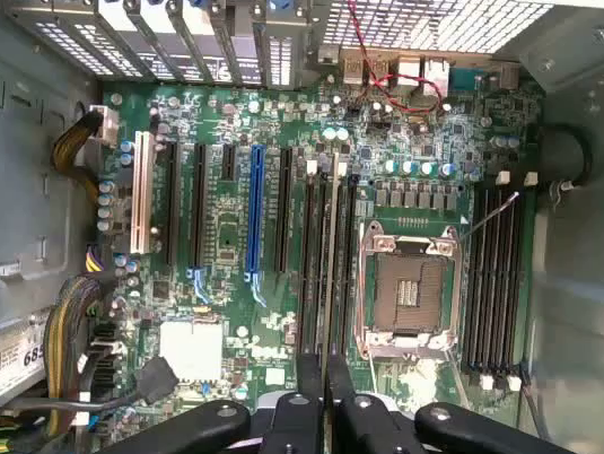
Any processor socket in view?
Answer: yes
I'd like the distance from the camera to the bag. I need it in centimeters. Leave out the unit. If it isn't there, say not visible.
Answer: not visible
